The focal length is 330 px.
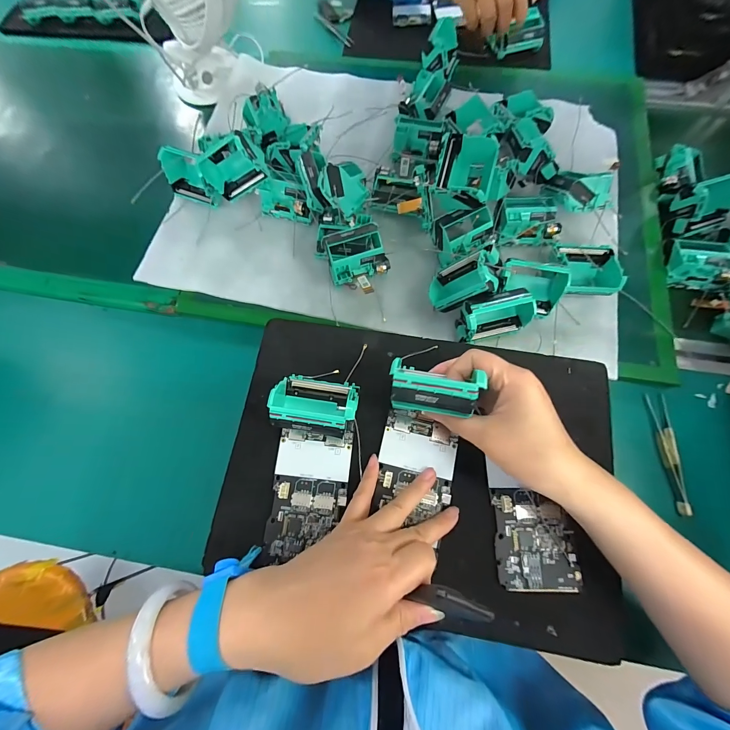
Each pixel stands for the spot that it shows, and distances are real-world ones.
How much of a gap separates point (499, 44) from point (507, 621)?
0.75m

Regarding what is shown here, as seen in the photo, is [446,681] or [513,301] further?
[513,301]

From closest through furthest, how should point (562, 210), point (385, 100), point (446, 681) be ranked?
1. point (446, 681)
2. point (562, 210)
3. point (385, 100)

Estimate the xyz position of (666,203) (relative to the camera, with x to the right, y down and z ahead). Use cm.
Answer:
(39.9, -21.4, 43.1)

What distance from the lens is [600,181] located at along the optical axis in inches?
14.25

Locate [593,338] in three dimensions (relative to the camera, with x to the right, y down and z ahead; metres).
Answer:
(0.263, -0.030, 0.374)

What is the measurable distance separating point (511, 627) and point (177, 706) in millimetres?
237

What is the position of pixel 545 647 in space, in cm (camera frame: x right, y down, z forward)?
(14.0, 21.8, 25.1)

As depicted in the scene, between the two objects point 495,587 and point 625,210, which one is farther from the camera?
point 625,210

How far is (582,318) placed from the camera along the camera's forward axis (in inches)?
15.09

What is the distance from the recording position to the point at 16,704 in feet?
0.61

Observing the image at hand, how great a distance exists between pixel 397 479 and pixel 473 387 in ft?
0.38

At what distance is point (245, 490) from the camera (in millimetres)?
322

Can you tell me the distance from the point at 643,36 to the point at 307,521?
86.4cm

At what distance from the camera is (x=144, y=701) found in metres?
0.19

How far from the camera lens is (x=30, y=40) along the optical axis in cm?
60.9

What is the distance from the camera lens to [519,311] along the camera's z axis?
1.180 ft

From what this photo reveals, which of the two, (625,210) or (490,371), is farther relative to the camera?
(625,210)

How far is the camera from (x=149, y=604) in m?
0.21

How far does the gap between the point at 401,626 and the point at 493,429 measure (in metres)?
0.14

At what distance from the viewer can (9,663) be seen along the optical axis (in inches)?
8.06

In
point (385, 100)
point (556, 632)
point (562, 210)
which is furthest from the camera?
point (385, 100)

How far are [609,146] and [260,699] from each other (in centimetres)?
69.3
